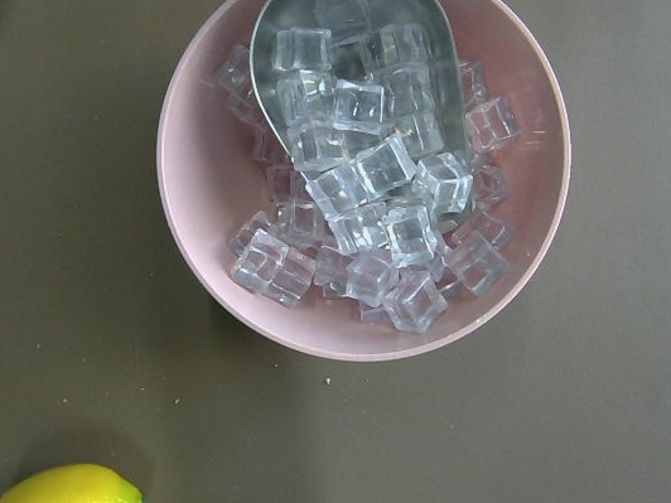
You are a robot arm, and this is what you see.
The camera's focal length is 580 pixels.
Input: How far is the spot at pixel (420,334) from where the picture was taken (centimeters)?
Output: It's 30.0cm away.
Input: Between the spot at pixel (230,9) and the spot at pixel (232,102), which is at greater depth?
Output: The spot at pixel (232,102) sits farther back.
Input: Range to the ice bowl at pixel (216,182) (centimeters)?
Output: Depth: 33.2cm.
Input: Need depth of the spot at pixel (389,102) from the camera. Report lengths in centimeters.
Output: It's 29.0cm away.
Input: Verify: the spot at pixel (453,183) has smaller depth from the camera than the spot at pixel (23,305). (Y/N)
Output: Y
